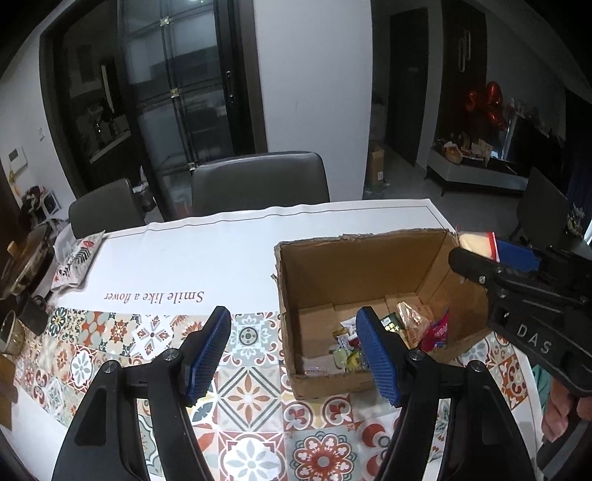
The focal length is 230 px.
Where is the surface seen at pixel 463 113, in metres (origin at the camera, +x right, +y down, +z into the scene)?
(1.784, -1.450, 1.554)

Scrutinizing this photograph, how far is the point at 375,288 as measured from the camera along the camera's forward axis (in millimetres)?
325

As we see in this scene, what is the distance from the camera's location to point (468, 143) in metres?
1.702

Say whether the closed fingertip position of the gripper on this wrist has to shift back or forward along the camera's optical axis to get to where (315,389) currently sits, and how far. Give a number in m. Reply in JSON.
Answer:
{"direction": "forward", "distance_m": 0.052}

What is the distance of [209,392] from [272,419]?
9.9cm

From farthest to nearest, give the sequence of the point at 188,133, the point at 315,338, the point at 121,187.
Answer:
the point at 188,133
the point at 121,187
the point at 315,338

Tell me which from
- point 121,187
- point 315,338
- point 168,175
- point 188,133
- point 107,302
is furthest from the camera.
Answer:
point 168,175

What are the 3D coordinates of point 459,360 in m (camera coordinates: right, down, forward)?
(0.264, 0.173, 0.260)

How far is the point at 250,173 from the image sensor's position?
566mm

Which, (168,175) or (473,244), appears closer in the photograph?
(473,244)

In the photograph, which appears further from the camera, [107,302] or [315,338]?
[107,302]

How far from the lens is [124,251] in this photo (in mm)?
490

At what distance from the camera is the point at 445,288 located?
27.0 centimetres

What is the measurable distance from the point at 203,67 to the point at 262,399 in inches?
55.91

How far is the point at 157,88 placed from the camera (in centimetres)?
88.6

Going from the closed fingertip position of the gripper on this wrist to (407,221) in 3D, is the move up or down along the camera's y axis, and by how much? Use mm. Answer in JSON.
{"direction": "up", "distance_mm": 109}

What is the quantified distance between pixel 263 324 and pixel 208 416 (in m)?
0.170

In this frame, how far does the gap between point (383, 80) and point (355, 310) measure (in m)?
3.508

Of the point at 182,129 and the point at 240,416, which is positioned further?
the point at 182,129

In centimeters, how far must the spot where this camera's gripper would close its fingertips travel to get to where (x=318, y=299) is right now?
20.3

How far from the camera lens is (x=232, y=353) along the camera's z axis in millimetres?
309

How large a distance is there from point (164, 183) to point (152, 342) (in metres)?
1.392

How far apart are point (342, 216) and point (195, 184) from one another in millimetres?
398

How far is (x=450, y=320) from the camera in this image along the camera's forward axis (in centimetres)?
25.7

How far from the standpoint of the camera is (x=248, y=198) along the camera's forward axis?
0.583m

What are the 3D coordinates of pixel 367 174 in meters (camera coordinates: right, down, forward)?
(0.496, -0.518, 1.404)

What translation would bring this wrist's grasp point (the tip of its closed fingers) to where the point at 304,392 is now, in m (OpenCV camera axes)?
(0.011, 0.106, 0.066)
